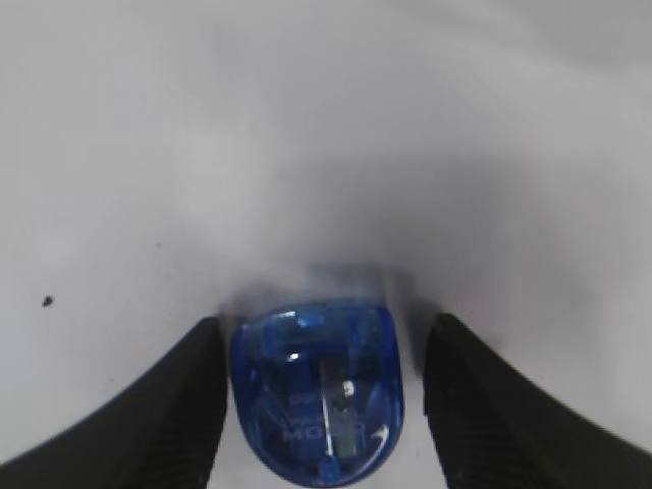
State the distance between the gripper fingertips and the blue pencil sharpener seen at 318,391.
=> about 0.7 inches
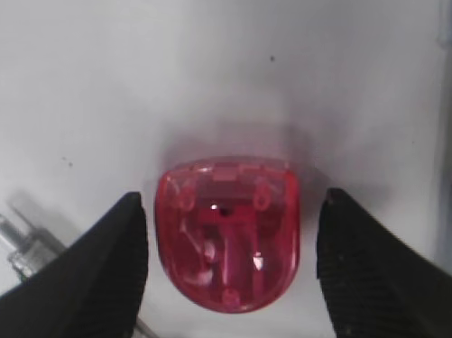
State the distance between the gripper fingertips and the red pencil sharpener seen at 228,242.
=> about 0.5 inches
